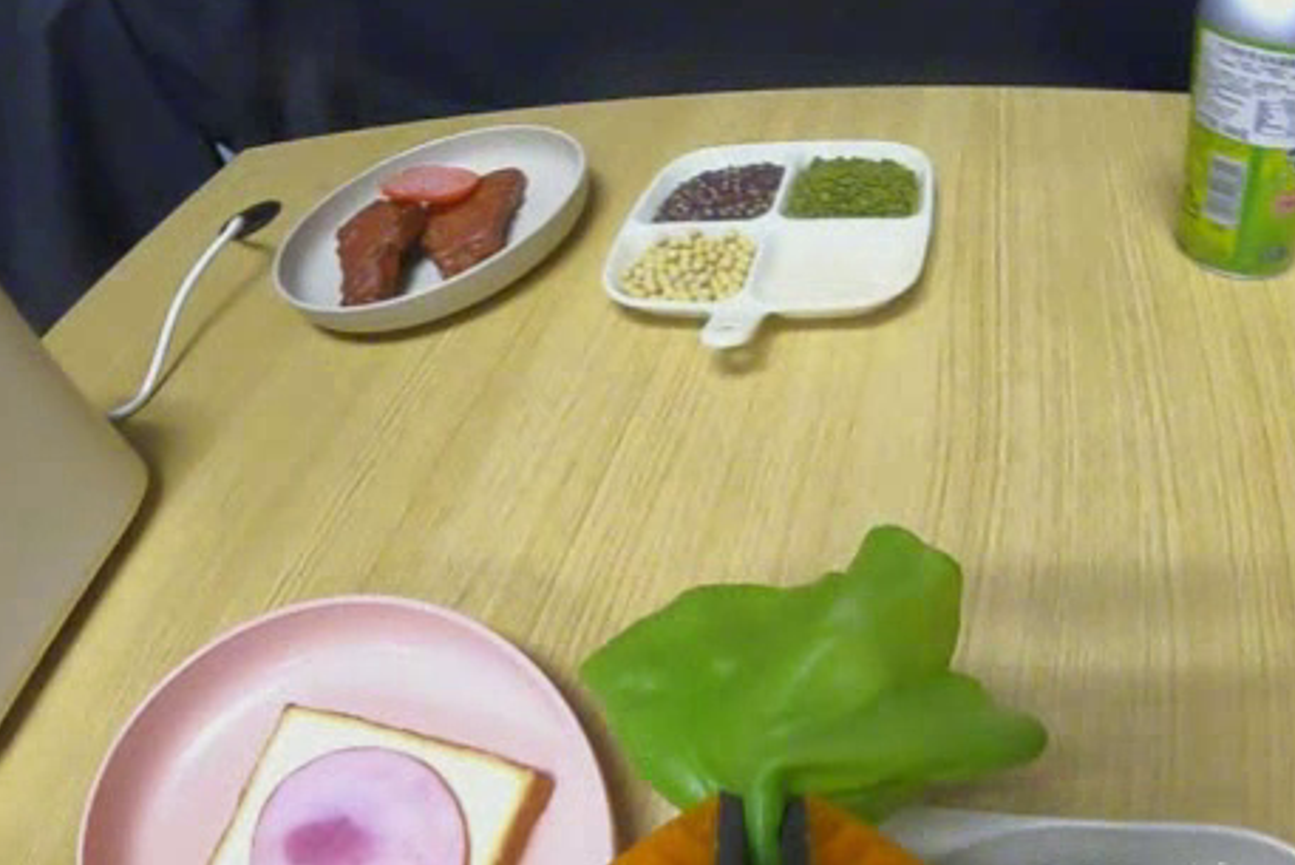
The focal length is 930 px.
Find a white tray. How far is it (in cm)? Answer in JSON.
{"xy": [837, 262], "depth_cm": 42.1}
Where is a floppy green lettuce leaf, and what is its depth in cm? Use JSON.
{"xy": [775, 687], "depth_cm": 15.8}
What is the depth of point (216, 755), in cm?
26.7
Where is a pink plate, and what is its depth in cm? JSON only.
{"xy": [383, 659], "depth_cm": 28.9}
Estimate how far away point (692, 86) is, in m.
0.743
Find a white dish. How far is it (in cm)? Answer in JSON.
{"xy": [534, 148], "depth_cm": 56.9}
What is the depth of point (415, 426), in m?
0.407
